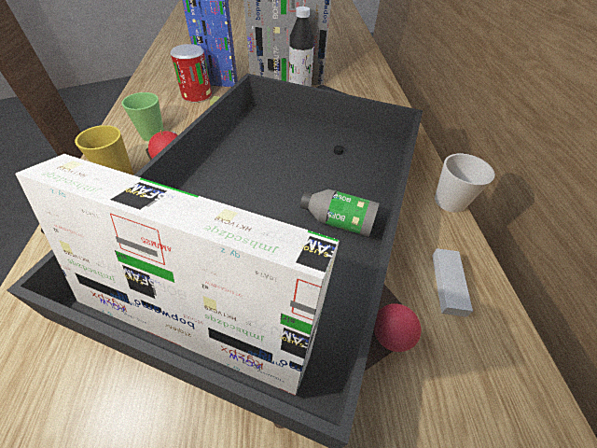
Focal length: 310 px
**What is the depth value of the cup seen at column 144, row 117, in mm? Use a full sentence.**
The cup seen at column 144, row 117 lies at roughly 614 mm from the camera.

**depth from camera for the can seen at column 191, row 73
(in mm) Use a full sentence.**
The depth at the can seen at column 191, row 73 is 714 mm.

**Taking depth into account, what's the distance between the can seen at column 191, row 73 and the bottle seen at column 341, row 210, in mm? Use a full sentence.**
The 3D distance between the can seen at column 191, row 73 and the bottle seen at column 341, row 210 comes to 507 mm.

